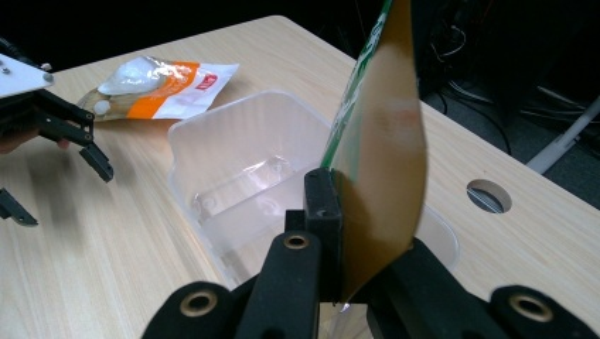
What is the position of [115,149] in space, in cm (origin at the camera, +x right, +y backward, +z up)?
(-22.9, -38.1, 2.5)

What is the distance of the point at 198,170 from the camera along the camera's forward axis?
1.046ft

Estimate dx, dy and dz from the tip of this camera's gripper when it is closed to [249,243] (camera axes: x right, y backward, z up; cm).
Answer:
(-5.8, -18.9, -6.6)

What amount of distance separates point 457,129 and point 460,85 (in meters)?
1.458

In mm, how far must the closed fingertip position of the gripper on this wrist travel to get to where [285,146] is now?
255

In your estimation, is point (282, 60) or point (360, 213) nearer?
point (360, 213)

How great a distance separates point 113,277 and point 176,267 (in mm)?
54

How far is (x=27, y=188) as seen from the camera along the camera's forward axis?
336 mm

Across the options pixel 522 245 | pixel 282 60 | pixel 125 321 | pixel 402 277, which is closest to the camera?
pixel 402 277

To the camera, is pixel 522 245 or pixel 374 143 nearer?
pixel 374 143

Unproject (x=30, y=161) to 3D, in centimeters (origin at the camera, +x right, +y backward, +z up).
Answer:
(-32.0, -36.3, 0.9)

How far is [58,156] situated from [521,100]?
1.523 m

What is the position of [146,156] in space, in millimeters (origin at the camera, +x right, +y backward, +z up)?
(-187, -374, 16)

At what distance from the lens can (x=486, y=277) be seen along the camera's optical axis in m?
0.291

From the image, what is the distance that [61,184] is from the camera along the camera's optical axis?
0.341 metres

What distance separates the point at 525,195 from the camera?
1.187 feet

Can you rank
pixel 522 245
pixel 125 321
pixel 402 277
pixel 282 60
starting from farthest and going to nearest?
1. pixel 282 60
2. pixel 522 245
3. pixel 125 321
4. pixel 402 277

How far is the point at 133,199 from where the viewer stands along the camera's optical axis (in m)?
0.331

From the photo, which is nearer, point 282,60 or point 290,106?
point 290,106

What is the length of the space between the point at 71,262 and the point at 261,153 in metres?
0.212

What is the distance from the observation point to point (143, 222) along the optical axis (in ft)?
1.028

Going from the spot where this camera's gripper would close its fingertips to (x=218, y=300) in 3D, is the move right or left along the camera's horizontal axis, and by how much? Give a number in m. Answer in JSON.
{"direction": "left", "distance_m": 0.024}

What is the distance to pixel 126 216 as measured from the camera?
12.47 inches

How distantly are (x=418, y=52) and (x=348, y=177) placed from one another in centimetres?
147.7

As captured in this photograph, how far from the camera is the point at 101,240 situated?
0.298m

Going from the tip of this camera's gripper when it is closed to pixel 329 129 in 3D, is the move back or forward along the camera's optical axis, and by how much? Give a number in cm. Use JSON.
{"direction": "forward", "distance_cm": 17.0}

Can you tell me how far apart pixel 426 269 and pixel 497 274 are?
29.5cm
